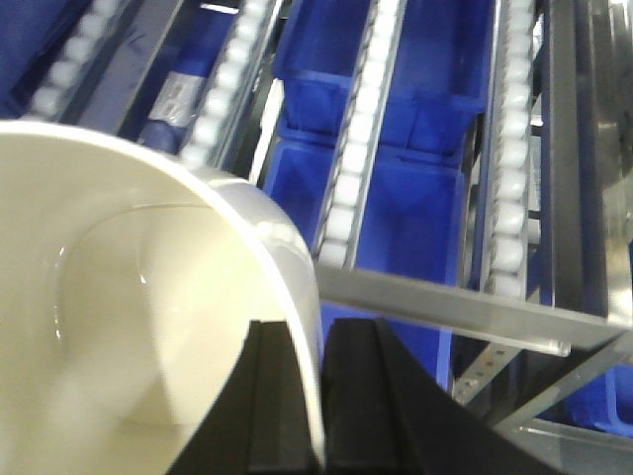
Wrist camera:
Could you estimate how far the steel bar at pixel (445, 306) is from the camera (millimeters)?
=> Around 441 millimeters.
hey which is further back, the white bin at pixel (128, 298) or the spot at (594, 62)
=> I'd go with the spot at (594, 62).
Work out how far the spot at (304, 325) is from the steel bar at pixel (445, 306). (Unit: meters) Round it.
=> I'd say 0.37 meters.
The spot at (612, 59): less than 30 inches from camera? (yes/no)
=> yes
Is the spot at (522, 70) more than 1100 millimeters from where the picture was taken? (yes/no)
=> no
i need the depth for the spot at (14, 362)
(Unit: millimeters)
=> Estimated at 156 millimeters.
